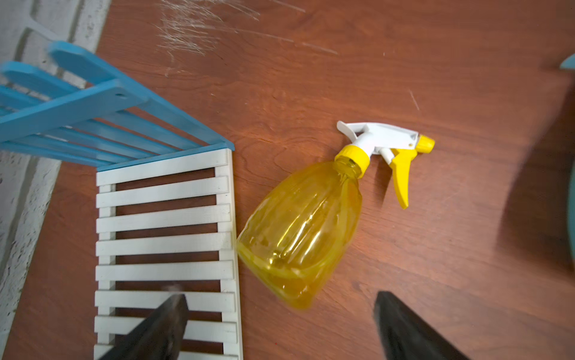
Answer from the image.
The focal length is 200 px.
Q1. how far is the translucent yellow bottle seen at 305,225 off the gripper centerline, left or right? Use centimetres.
A1. Right: 2 cm

Q2. How much farther forward along the tool axis is the translucent yellow bottle seen at 305,225 than the fingertips? Use centimetres.
A2. 7 cm

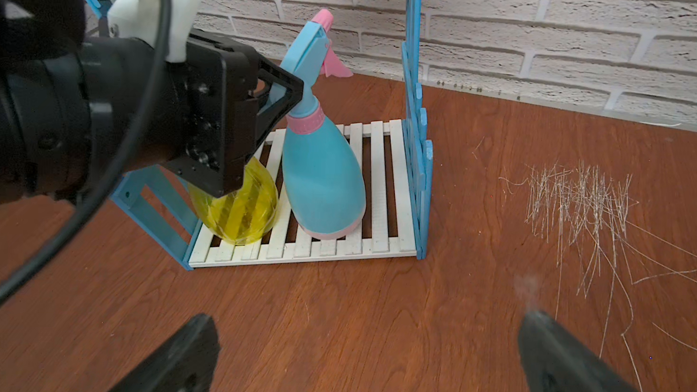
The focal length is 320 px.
Q3. how far is the yellow bottle seen at 243,214 off the gripper centerline, left or right? Use centimetres.
A3. Left: 15 cm

Q4. How much farther forward along the tool axis is the yellow bottle seen at 243,214 than the fingertips? Use centimetres.
A4. 24 cm

